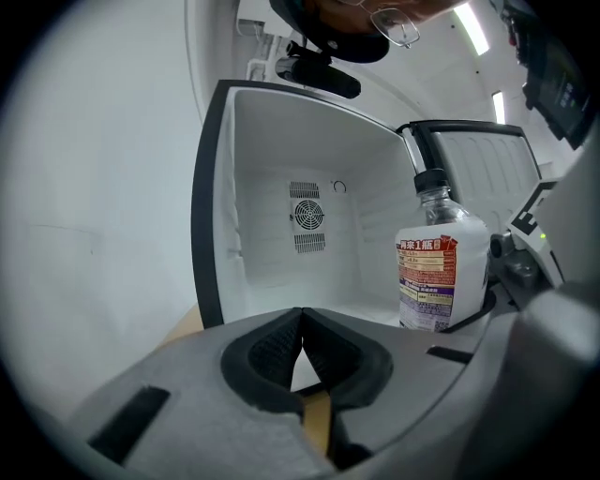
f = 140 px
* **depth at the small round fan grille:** 37.9 centimeters
